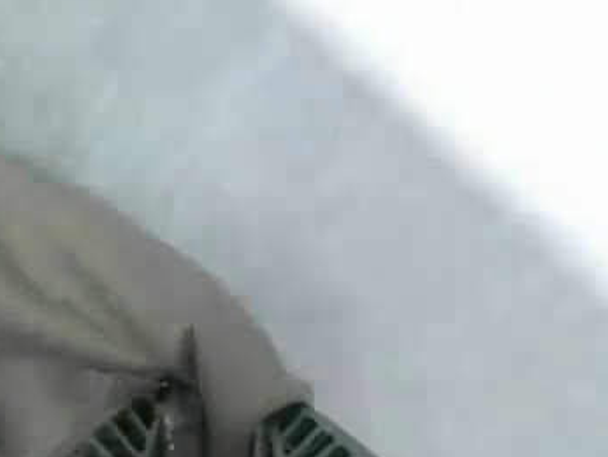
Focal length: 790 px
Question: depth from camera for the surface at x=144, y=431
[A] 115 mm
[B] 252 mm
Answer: [A]

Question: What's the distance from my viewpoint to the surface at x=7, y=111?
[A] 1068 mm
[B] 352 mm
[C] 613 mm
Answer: [B]

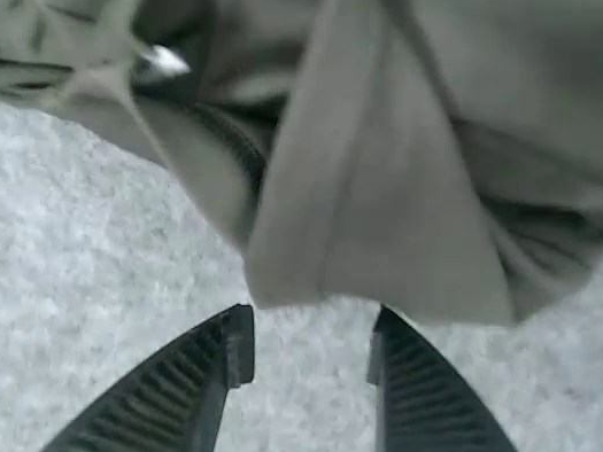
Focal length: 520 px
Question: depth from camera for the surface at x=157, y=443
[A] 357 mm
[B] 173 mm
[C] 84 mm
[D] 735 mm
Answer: [C]

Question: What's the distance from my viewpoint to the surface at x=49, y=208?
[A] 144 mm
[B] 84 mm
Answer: [A]

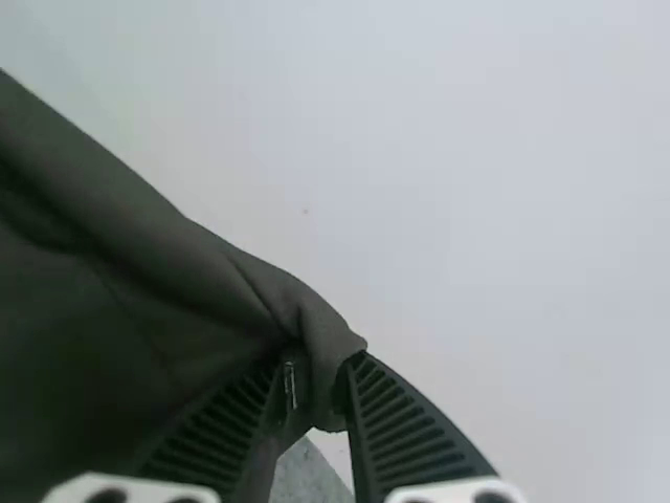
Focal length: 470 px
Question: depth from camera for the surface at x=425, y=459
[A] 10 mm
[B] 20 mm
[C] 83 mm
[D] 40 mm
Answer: [C]

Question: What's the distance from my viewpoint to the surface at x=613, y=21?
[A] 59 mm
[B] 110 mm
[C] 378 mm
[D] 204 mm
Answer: [D]

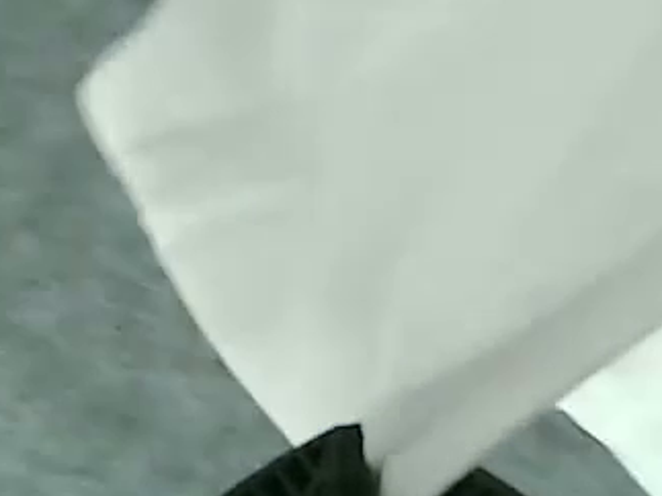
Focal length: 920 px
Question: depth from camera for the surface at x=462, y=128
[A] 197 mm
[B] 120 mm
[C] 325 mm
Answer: [A]

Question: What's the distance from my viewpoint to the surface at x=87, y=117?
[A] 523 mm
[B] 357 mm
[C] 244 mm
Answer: [C]

